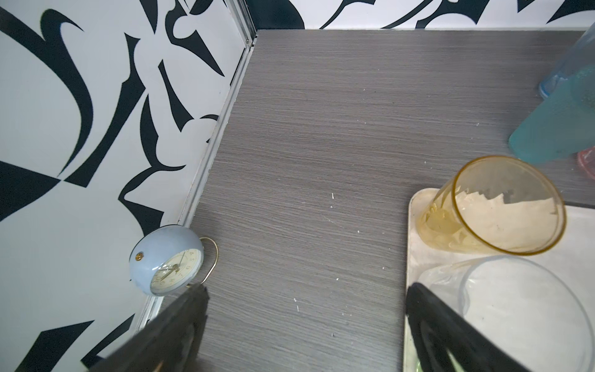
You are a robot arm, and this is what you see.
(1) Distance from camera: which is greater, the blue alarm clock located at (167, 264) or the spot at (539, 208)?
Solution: blue alarm clock located at (167, 264)
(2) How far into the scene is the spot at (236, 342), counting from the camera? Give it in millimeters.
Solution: 298
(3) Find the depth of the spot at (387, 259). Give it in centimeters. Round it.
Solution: 30
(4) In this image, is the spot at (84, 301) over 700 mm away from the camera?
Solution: no
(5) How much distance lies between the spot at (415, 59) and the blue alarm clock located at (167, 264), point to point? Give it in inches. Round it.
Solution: 21
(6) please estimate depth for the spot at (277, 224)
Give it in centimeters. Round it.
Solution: 35
